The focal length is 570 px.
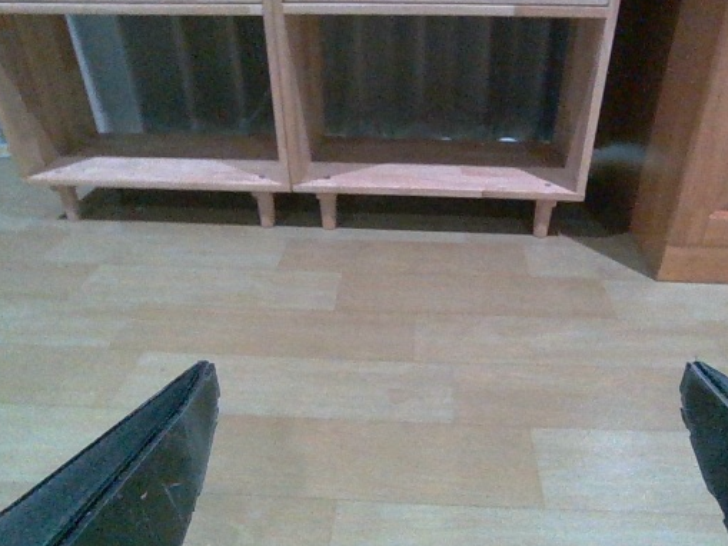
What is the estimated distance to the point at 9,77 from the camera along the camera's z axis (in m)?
1.133

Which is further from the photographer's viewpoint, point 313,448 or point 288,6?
point 288,6

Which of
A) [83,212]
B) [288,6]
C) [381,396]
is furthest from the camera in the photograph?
[83,212]

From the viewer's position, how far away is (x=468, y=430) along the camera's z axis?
0.765 metres

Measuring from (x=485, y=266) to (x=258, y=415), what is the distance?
505mm

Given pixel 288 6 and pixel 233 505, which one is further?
pixel 288 6

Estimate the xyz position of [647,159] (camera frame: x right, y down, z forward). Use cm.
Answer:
(52.6, -21.1, 101.7)

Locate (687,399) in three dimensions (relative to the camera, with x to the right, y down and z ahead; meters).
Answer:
(0.057, 0.022, 0.097)

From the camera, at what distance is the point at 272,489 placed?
699 millimetres

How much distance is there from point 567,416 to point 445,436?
0.175 meters

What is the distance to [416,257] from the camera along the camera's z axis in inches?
43.27

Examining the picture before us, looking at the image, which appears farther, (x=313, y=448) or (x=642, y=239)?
(x=642, y=239)

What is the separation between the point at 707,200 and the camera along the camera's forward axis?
0.920 m

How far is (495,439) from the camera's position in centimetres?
75.1

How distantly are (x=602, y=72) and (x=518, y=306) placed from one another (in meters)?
0.459

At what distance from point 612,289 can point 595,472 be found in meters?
0.402

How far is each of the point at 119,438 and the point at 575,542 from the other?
66.8 centimetres

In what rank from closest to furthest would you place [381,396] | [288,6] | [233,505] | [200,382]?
[200,382], [233,505], [381,396], [288,6]

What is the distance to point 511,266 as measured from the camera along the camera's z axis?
1065 millimetres

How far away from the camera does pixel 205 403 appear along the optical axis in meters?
0.097

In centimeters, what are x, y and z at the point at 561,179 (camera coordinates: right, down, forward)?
(42.0, -19.9, 118.1)

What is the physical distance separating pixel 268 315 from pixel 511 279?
1.441 feet

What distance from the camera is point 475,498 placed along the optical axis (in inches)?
26.70
